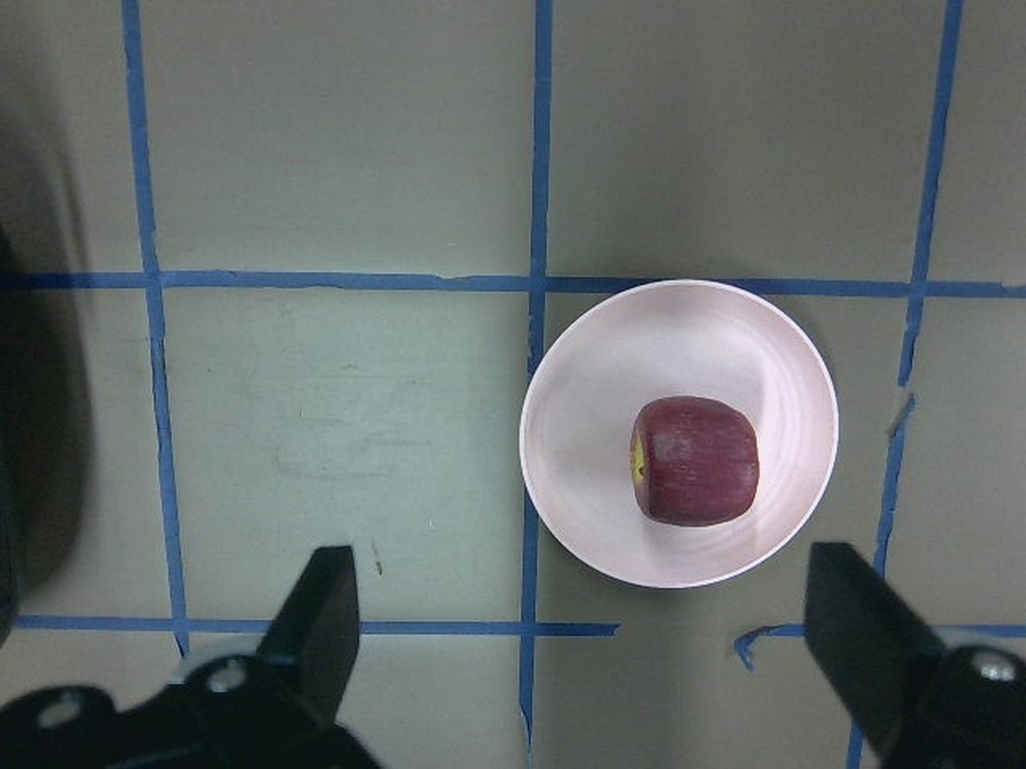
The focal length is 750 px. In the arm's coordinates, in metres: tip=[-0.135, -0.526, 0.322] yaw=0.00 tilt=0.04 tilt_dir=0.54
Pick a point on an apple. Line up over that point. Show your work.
Apple: pixel (693, 444)
Going straight down, the gripper lands at: (540, 348)
Error right in the image: about 0.081 m
Error up in the image: about -0.044 m
Image right, in the arm's axes = (cos(yaw), sin(yaw)) = (cos(0.00), sin(0.00)) = (1.000, 0.000)
Image up, in the arm's axes = (-sin(yaw), cos(yaw)) = (0.000, 1.000)
Move = error right * image right + error up * image up = 0.081 * (1.000, 0.000) + (-0.044) * (0.000, 1.000) = (0.081, -0.044) m
New position = tip + move = (-0.135, -0.526) + (0.081, -0.044) = (-0.054, -0.570) m
Distance to move = sqrt(0.081^2 + (-0.044)^2) = 0.092 m
Lined up to begin with (within 0.02 m)? 0.092 >= 0.02, so no
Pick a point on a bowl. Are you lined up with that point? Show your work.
Bowl: pixel (667, 337)
Going straight down, the gripper lands at: (540, 348)
Error right in the image: about 0.081 m
Error up in the image: about 0.006 m
Image right, in the arm's axes = (cos(yaw), sin(yaw)) = (cos(0.00), sin(0.00)) = (1.000, 0.000)
Image up, in the arm's axes = (-sin(yaw), cos(yaw)) = (0.000, 1.000)
Move = error right * image right + error up * image up = 0.081 * (1.000, 0.000) + 0.006 * (0.000, 1.000) = (0.081, 0.006) m
New position = tip + move = (-0.135, -0.526) + (0.081, 0.006) = (-0.054, -0.520) m
Distance to move = sqrt(0.081^2 + 0.006^2) = 0.081 m
Lined up (within 0.02 m)? 0.081 >= 0.02, so no
